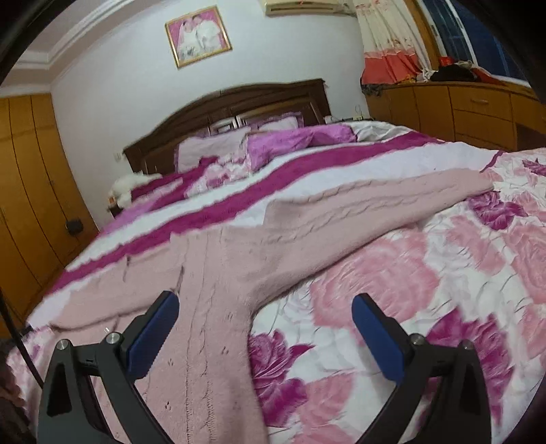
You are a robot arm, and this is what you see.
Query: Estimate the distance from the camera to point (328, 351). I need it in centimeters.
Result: Around 13.4 cm.
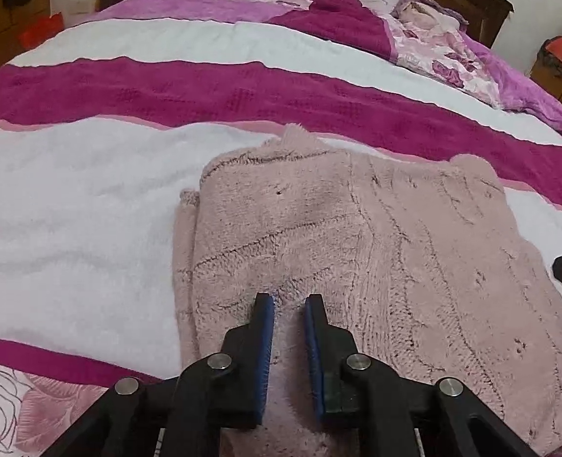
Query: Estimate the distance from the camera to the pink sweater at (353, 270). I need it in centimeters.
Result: Around 13.9 cm.
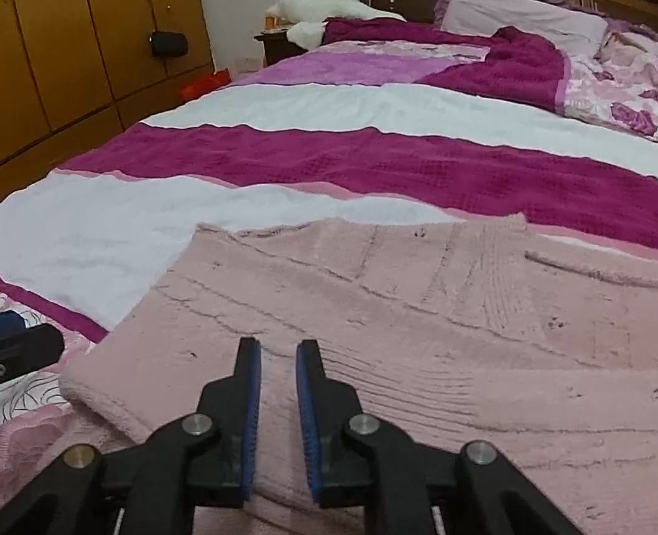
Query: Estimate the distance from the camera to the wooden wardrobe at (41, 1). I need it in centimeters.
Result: Around 101.4 cm.
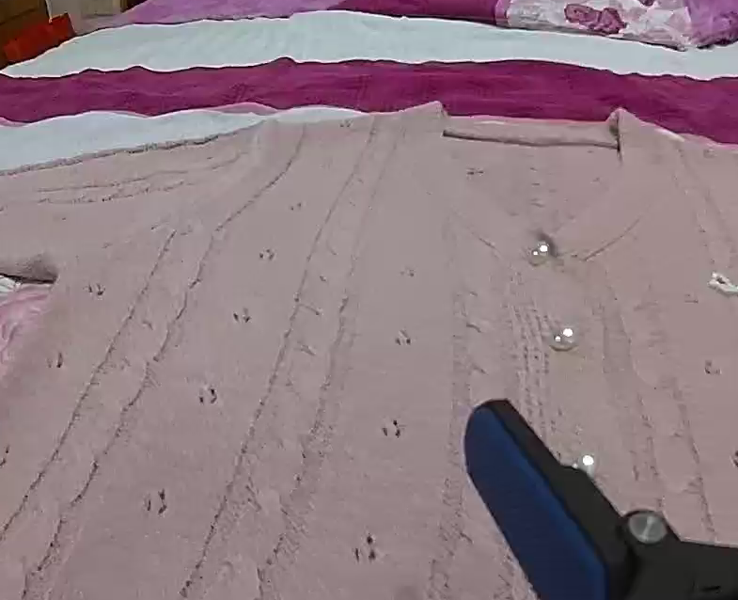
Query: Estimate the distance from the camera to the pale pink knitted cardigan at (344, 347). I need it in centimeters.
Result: Around 23.8 cm.
